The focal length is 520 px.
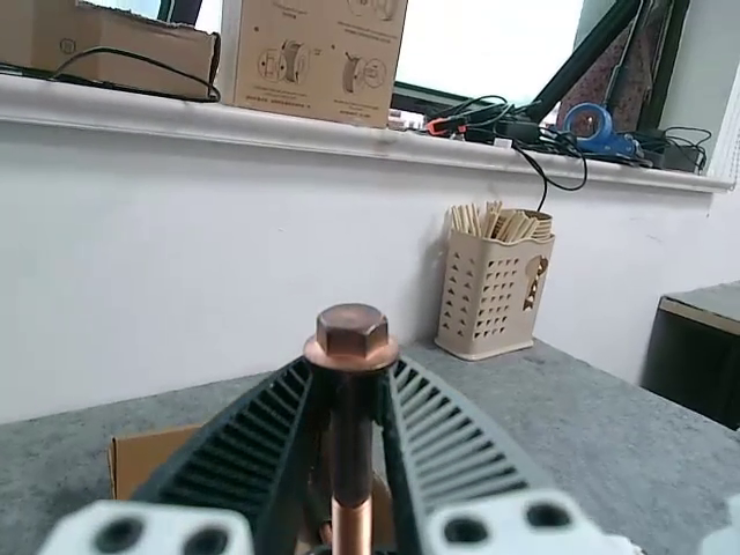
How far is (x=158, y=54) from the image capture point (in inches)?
15.58

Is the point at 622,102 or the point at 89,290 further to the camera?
the point at 622,102

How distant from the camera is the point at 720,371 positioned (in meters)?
1.082

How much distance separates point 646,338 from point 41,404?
3.449ft

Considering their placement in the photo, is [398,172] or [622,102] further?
[622,102]

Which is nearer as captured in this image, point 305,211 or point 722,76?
point 305,211

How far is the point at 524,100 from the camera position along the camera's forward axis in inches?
46.74

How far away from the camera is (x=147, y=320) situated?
479 mm

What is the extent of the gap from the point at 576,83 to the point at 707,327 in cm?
61.0

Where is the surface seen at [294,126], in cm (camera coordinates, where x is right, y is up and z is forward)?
(-6.8, 13.7, 47.3)

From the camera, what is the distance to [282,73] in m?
0.507

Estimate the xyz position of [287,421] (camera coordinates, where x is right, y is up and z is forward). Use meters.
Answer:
(-0.016, -0.029, 0.104)

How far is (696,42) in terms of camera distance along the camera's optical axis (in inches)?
40.34

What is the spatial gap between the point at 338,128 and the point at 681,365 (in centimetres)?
104.8

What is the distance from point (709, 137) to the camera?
3.317 feet

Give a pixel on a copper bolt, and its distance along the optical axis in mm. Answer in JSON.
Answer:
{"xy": [349, 333], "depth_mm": 117}

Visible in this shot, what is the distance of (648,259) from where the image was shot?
3.191 feet

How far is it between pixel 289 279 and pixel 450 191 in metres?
0.245
